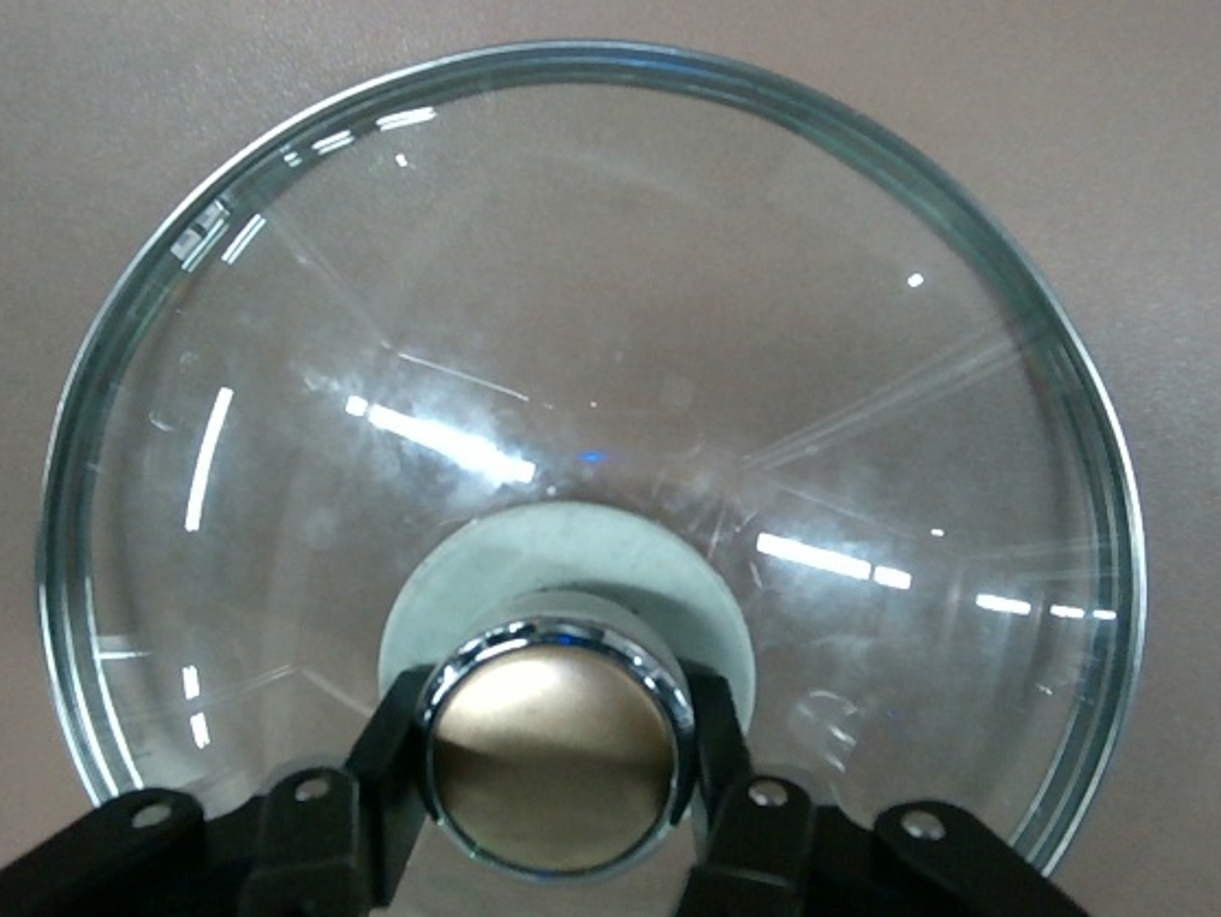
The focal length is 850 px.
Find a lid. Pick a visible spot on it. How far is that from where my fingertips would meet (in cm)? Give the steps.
Where the fingertips would meet: pixel (561, 750), depth ≈ 16.4 cm
Lid: pixel (635, 279), depth ≈ 18.2 cm
Ahead = object depth − fingertip depth = 18.2 − 16.4 = 1.8 cm
Right of the fingertips ≈ 1.5 cm
Down from the fingertips ≈ -9.4 cm
Straight-line distance = √(ahead² + right² + down²) = √(1.8² + 1.5² + (-9.4)²) = 9.7 cm
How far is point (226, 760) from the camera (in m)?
0.20
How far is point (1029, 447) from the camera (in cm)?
18.2
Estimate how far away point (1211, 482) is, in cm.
18.7
